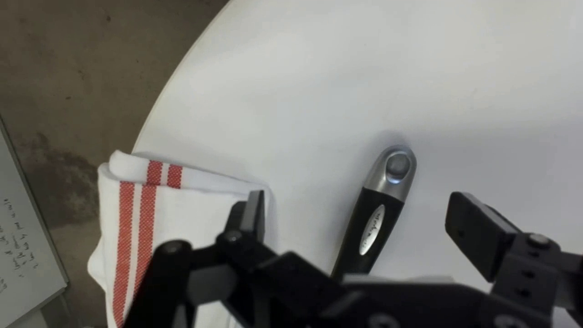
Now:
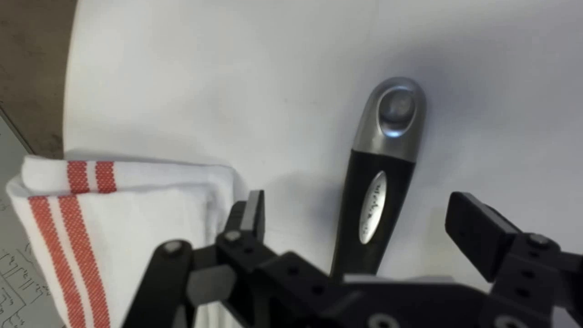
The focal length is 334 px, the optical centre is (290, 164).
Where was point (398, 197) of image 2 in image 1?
[390, 224]
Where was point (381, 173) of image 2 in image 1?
[382, 205]
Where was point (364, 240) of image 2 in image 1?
[362, 252]
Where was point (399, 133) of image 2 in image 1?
[397, 181]
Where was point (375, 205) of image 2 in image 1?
[374, 227]
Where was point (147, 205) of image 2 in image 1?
[207, 202]
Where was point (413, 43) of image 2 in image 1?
[414, 126]
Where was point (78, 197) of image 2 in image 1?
[157, 187]
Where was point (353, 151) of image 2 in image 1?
[364, 188]
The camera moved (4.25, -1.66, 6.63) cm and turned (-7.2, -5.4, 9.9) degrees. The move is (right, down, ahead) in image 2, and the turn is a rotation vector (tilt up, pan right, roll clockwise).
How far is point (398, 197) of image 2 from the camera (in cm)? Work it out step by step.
Same point in image 1: (390, 224)
Lens distortion: small
With the camera's turn undone = (390, 224) rotated by (7.2, 5.4, -9.9) degrees = (429, 162)
Parallax in y = 162 - 197 = -35 px
Pixels from centre = 162 - 164 = -2 px
Depth = (focal length * move down - pixels from centre * move ahead) / parallax = (334 * (-1.66) - (-2) * 6.63) / (-35) = (-554.44 - (-13.26)) / (-35) = -541.18 / (-35) = 15.5 cm
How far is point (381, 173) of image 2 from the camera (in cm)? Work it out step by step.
Same point in image 1: (382, 205)
Lens distortion: small
With the camera's turn undone = (382, 205) rotated by (7.2, 5.4, -9.9) degrees = (419, 144)
Parallax in x = 419 - 381 = 38 px
Pixels from centre = 419 - 290 = 129 px
Depth = (focal length * move right - pixels from centre * move ahead) / parallax = (334 * 4.25 - 129 * 6.63) / 38 = (1419.5 - 855.27) / 38 = 564.23 / 38 = 14.8 cm
